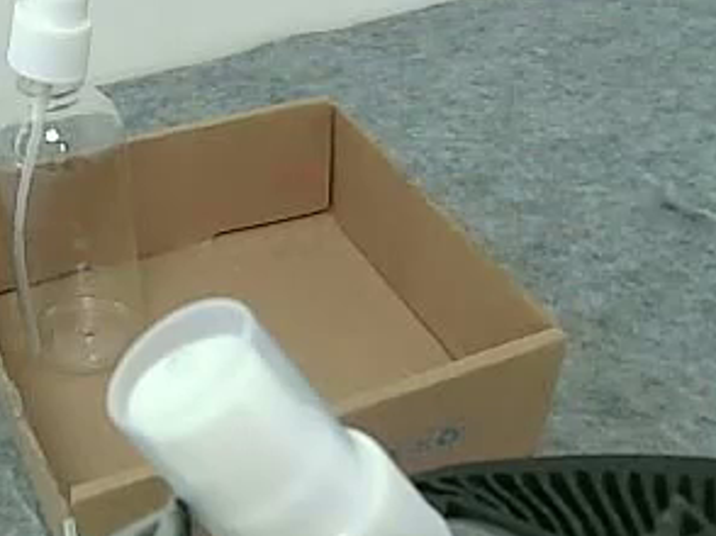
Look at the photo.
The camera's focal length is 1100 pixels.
**What distance separates point 366,8 from the camera?**
~0.620 m

**Distance from camera to point 254,198 minus distance to the boxed bottle at 64,193: what is it?**
~0.092 m

**farther from camera: point 79,25 or point 227,101?**
Point 227,101

**Distance from camera: which is greater, point 427,298 or point 641,1?**
Point 641,1

